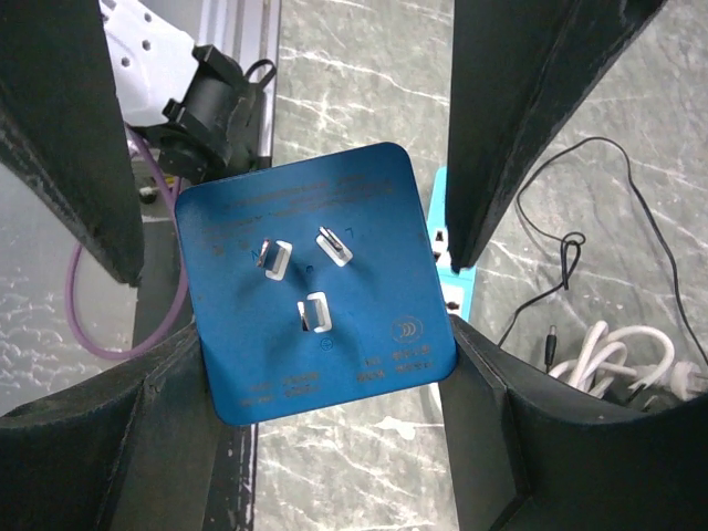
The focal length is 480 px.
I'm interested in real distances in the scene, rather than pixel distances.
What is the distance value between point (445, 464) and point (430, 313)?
1.083 feet

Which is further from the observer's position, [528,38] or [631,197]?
[631,197]

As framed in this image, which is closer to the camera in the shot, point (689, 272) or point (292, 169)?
point (292, 169)

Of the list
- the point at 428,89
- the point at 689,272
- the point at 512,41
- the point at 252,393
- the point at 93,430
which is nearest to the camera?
the point at 93,430

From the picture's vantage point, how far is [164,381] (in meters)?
0.09

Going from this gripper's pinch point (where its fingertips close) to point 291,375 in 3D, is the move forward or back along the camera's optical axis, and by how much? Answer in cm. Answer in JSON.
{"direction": "back", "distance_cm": 3.4}

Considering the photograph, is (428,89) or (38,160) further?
(428,89)

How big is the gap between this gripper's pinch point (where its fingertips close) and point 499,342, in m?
0.30

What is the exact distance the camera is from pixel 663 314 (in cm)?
42.4

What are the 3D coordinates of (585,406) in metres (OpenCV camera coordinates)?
(0.035, 0.022, 0.073)

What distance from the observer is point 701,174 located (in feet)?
1.50

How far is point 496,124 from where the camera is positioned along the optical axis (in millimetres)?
100

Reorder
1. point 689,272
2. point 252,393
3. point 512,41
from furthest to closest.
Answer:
point 689,272 > point 252,393 > point 512,41

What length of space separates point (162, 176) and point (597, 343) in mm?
407

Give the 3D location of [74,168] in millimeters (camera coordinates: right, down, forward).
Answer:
(-59, -20, 100)

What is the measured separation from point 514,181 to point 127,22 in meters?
0.29

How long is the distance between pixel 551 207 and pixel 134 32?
0.37 metres

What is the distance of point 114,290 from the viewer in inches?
17.91

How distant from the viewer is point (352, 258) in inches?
4.60

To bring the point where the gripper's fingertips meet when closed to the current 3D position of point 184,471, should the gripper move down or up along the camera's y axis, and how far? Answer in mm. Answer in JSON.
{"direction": "down", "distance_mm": 26}

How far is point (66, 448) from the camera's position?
0.201 feet

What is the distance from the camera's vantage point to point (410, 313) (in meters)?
0.12

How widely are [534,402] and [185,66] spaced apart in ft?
1.09

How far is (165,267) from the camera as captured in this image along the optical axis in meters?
0.46

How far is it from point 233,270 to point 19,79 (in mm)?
56

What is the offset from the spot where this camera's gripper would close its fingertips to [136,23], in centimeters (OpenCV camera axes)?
(-13.1, -16.9, 14.9)

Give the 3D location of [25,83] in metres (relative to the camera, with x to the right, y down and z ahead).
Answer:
(-0.059, -0.032, 0.085)
